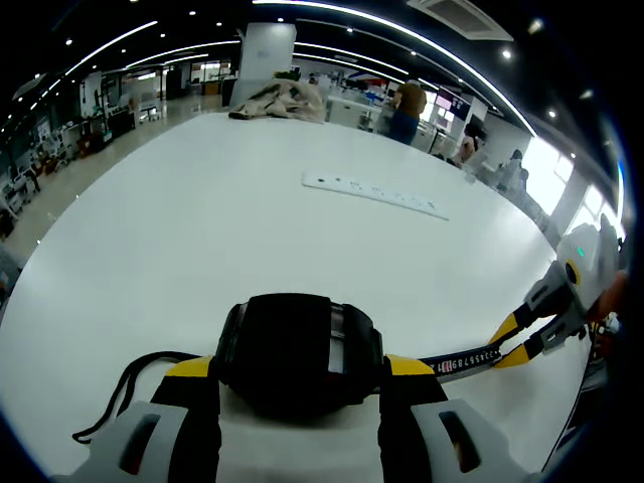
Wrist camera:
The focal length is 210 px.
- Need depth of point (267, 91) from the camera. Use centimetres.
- It's about 77.5 centimetres away.
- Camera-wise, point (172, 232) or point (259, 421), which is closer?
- Point (259, 421).
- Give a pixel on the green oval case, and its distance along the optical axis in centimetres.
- This image doesn't seem to have a green oval case in it.
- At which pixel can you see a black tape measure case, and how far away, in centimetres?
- (299, 331), 7.2 centimetres
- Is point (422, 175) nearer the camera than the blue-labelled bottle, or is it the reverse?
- I'd need a view that shows the blue-labelled bottle, and this one doesn't.
